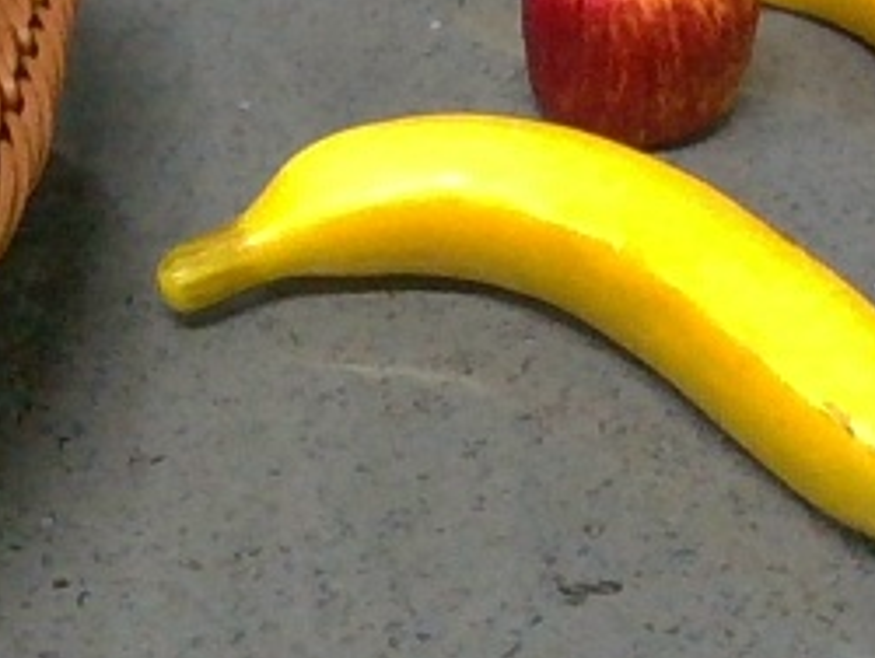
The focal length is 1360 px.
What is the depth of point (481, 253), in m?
0.323
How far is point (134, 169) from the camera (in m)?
0.396
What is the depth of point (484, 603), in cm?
27.0
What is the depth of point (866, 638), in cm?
26.6
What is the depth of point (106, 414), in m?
0.314
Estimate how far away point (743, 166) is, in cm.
39.3
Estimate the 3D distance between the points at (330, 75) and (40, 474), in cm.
17.4
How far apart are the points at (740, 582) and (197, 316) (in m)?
0.144
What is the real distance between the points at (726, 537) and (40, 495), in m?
0.147
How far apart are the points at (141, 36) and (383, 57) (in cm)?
8.3
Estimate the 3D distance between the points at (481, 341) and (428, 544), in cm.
6.3
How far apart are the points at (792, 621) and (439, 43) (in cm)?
23.7
